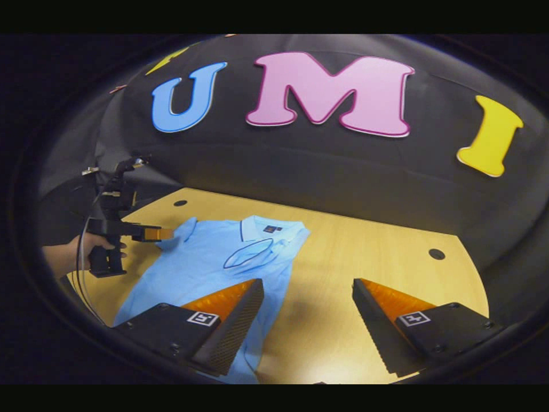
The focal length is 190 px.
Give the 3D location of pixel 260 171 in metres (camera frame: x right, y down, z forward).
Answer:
(-0.042, -0.115, 0.541)

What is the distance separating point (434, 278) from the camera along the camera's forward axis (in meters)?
0.27

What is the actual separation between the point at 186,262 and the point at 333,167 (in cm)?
41.5

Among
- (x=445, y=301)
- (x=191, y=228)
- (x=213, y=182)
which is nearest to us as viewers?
(x=445, y=301)

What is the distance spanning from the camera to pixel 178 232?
1.470 ft

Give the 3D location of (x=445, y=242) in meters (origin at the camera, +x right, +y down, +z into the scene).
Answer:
(0.494, 0.107, 0.371)

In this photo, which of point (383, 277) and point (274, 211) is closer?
point (383, 277)

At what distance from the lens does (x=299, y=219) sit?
502 millimetres

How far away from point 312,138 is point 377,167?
17.1 centimetres

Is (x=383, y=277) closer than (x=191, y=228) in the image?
Yes

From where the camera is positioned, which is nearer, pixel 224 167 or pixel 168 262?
pixel 168 262

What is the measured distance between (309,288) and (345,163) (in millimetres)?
325

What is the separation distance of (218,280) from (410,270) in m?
0.39

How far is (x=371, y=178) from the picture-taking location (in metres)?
0.41

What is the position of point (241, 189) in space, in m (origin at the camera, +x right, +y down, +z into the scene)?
(-0.110, -0.063, 0.622)

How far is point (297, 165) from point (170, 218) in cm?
42.9

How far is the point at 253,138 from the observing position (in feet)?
1.54

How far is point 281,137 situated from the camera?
1.440 ft

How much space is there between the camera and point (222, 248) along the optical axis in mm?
388

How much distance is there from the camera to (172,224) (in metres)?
0.50

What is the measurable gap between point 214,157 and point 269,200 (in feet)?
0.80

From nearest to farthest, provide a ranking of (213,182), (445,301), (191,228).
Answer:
(445,301) < (191,228) < (213,182)

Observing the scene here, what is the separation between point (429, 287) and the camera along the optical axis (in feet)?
0.81
